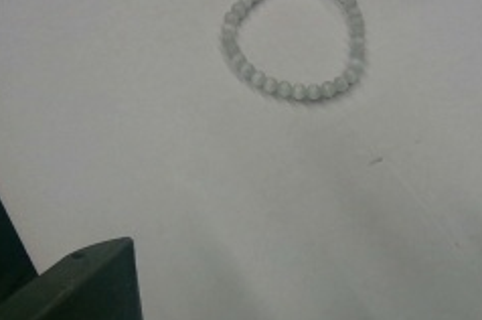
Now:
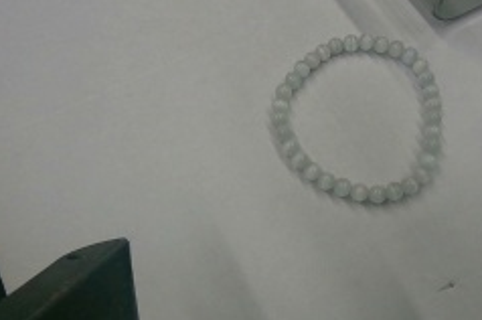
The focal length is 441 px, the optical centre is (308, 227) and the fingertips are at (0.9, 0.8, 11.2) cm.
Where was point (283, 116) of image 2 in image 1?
[231, 36]
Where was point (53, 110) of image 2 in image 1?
[29, 44]
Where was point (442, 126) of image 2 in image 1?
[365, 39]
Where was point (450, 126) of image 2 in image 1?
[372, 39]
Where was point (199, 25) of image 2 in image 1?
out of view
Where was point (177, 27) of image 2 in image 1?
out of view
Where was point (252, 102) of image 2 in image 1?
[204, 30]
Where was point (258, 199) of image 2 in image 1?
[213, 103]
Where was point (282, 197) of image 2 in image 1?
[234, 100]
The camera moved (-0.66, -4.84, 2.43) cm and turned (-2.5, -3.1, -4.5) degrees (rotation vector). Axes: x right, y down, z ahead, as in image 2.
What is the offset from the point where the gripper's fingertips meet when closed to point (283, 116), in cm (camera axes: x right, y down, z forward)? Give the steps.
In image 1: (231, 36)
Lens distortion: small
With the camera's turn undone = (231, 36) rotated by (2.5, 3.1, 4.5) degrees = (270, 10)
Disparity in y = 10 − 116 = -106 px
Pixels from centre = 10 − 227 = -217 px
Depth = (focal length × move down − pixels from centre × move ahead) / disparity = (441 × (-4.84) − (-217) × 2.43) / (-106) = (-2134.44 − (-527.31)) / (-106) = -1607.13 / (-106) = 15.2 cm
Right of the camera = (x − centre x) × depth / focal length = (283 − 308) × 15.2 / 441 = -0.9 cm
Down from the camera = (y − centre y) × depth / focal length = (116 − 227) × 15.2 / 441 = -3.8 cm
From the fingertips = (right, down, depth) − fingertips = (-0.9, -3.8, 15.2) − (0.9, 0.8, 11.2) = (-1.8, -4.6, 4.0) cm
If I closed now, would that point be between the fingertips? no
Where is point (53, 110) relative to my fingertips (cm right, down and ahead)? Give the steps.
In image 1: (29, 44)
Lens distortion: small
With the camera's turn undone = (29, 44) rotated by (2.5, 3.1, 4.5) degrees = (72, 7)
Disparity in y = 7 − 110 = -103 px
Pixels from centre = 7 − 227 = -220 px
Depth = (focal length × move down − pixels from centre × move ahead) / disparity = (441 × (-4.84) − (-220) × 2.43) / (-103) = (-2134.44 − (-534.6)) / (-103) = -1599.84 / (-103) = 15.5 cm
Right of the camera = (x − centre x) × depth / focal length = (53 − 308) × 15.5 / 441 = -9.0 cm
Down from the camera = (y − centre y) × depth / focal length = (110 − 227) × 15.5 / 441 = -4.1 cm
From the fingertips = (right, down, depth) − fingertips = (-9.0, -4.1, 15.5) − (0.9, 0.8, 11.2) = (-9.9, -4.9, 4.3) cm
If I closed now, would that point be between the fingertips? no
